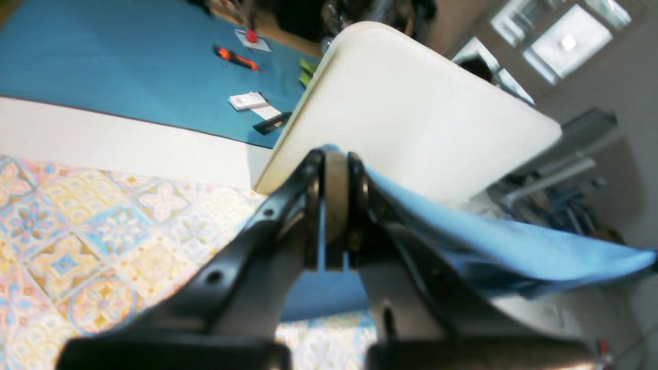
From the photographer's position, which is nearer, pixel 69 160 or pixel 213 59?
pixel 69 160

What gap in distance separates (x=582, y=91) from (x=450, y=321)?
9.007ft

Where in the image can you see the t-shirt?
[514, 246]

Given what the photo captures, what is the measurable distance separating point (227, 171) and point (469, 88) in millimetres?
577

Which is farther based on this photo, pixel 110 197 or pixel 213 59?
pixel 213 59

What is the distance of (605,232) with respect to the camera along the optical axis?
5.259 ft

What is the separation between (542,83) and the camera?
2.280m

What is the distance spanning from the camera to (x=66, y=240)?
1.522 feet

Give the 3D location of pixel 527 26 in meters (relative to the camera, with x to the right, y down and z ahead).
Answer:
(1.697, -1.416, 2.433)

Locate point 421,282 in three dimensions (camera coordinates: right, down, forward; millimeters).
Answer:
(19, 21, 62)

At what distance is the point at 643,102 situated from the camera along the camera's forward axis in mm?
1672

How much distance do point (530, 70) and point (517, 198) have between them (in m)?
1.601

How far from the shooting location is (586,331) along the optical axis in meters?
1.081

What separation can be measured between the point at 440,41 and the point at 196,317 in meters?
3.379

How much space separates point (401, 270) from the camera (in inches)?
2.71

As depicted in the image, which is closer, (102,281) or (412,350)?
(412,350)

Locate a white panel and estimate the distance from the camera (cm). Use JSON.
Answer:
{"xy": [410, 103], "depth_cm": 55.7}

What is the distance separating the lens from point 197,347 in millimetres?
39

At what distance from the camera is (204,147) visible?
710 mm
